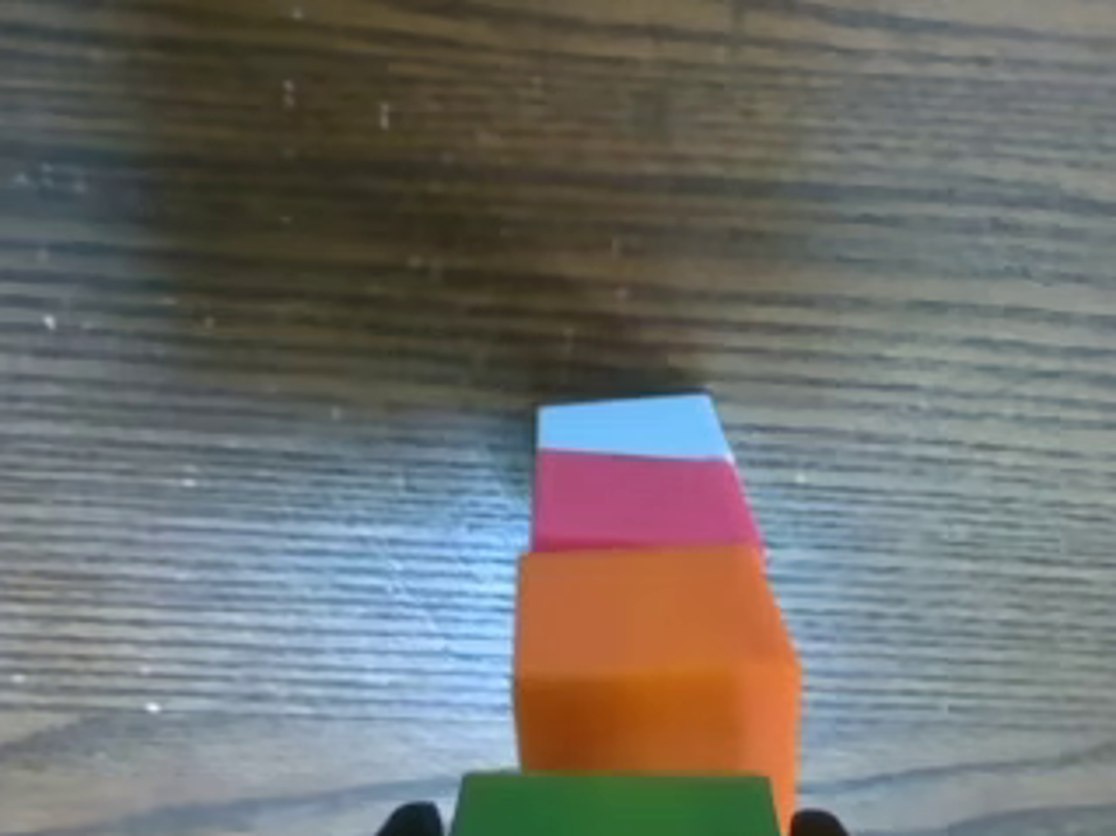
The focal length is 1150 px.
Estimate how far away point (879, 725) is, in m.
0.198
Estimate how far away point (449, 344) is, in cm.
16.8
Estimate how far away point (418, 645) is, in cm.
18.7
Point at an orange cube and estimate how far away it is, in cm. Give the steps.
Pixel: (655, 662)
Opposite edges: (516, 687), (799, 687)
Size in pixels = 799 - 516 = 283 px
Actual size ≈ 2.7 cm
Depth = focal length · actual size / size in pixels = 1150 · 2.7 / 283 = 11.0 cm
